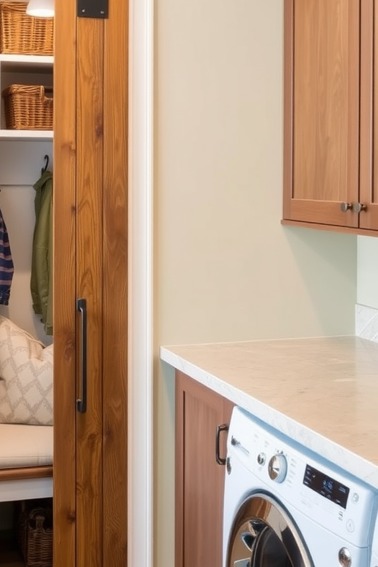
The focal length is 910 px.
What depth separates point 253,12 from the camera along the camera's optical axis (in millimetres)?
3036

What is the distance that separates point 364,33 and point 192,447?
1.35 m

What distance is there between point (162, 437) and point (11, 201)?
1.45m

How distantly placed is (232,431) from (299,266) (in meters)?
0.94

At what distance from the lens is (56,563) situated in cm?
294

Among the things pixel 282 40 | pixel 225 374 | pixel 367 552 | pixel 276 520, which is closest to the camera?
pixel 367 552

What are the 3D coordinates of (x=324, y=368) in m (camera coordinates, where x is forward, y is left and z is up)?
(2.68, -0.40, -0.25)

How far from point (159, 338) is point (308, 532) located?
1178 mm

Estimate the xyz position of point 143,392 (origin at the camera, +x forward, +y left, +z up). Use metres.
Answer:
(3.01, 0.15, -0.36)

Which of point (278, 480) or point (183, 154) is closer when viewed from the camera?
point (278, 480)

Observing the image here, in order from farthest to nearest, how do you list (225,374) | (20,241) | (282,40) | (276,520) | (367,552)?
(20,241)
(282,40)
(225,374)
(276,520)
(367,552)

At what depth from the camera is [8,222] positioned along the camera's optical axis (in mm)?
3975

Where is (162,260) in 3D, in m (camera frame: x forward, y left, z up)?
(3.00, 0.09, 0.08)

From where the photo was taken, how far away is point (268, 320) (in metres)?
3.15

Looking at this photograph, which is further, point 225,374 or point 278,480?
point 225,374

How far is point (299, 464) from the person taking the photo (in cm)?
204

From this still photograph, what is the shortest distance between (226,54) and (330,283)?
877mm

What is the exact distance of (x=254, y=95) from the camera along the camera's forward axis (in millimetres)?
3064

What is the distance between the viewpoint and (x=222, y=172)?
3054mm

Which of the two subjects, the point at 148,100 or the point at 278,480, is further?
the point at 148,100

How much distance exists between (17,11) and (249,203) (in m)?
1.40

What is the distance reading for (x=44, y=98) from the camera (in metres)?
3.74

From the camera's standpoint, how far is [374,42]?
8.25ft
